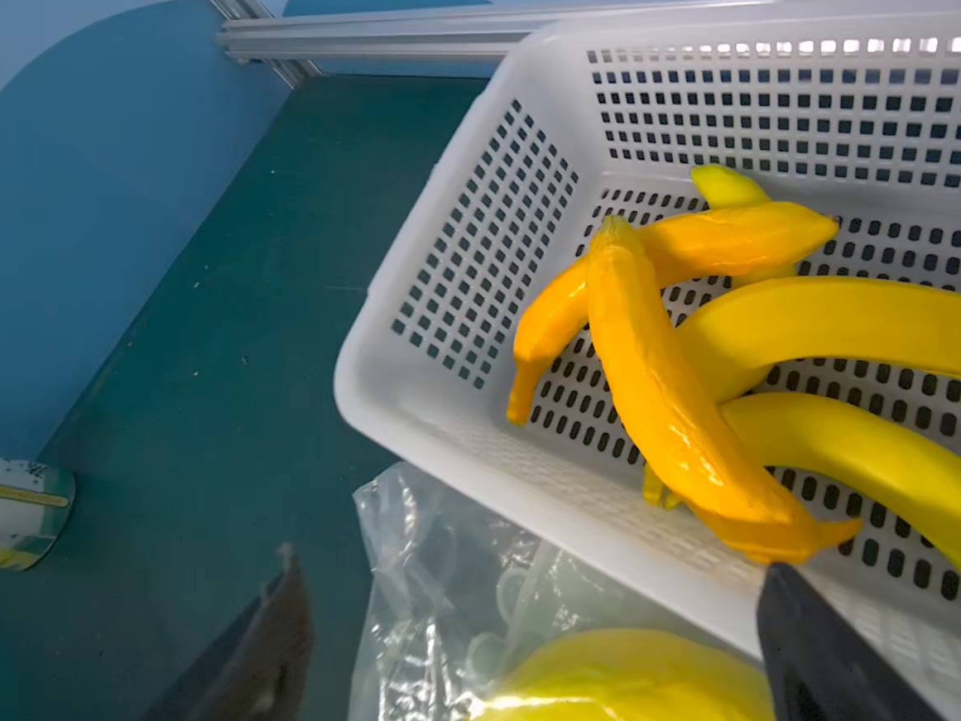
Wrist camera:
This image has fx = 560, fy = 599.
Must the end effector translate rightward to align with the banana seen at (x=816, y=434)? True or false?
true
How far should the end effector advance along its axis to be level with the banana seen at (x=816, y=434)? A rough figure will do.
13 centimetres
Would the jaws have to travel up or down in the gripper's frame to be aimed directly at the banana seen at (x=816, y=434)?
down
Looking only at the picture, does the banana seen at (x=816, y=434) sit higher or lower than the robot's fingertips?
higher
